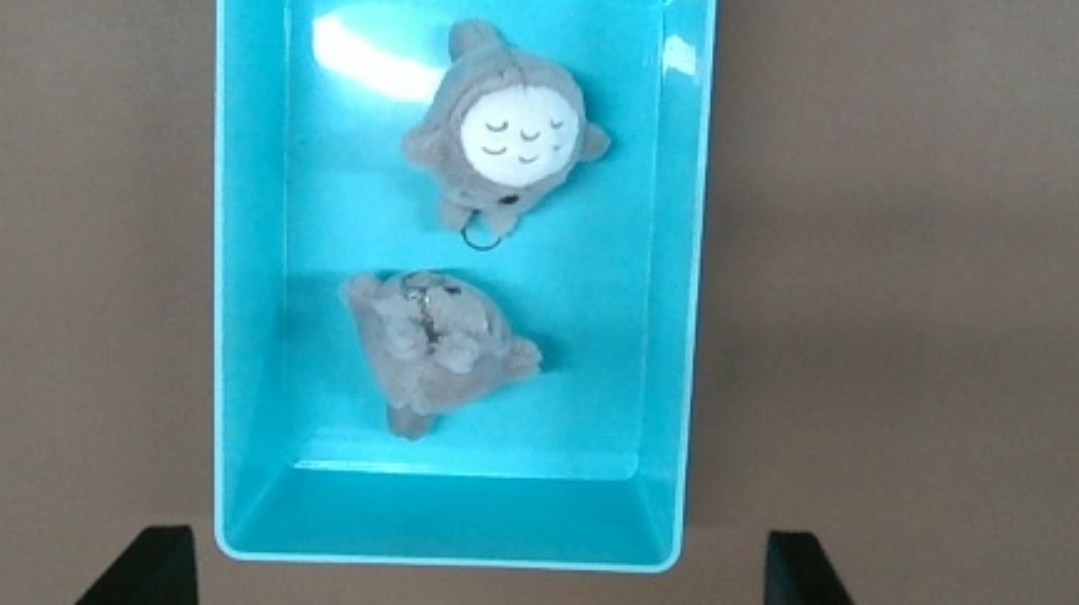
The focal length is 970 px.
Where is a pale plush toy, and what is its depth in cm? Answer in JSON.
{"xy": [442, 347], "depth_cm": 50.3}
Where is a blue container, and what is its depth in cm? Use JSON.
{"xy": [551, 474], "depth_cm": 60.0}
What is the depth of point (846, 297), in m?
0.59
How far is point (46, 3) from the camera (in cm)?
55.7
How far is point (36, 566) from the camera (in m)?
0.60
